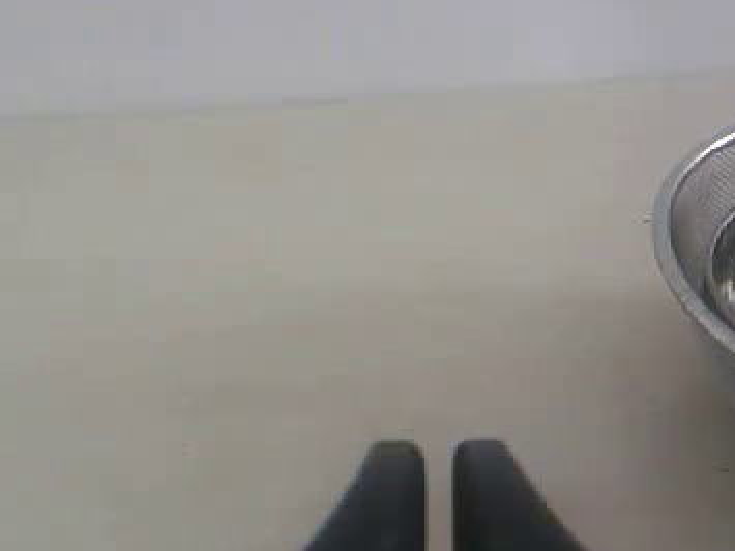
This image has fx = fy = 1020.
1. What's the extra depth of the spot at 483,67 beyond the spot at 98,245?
0.133 metres.
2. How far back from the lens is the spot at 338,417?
0.414 metres.
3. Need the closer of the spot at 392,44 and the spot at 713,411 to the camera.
The spot at 713,411.
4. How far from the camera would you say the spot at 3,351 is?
0.472 metres.
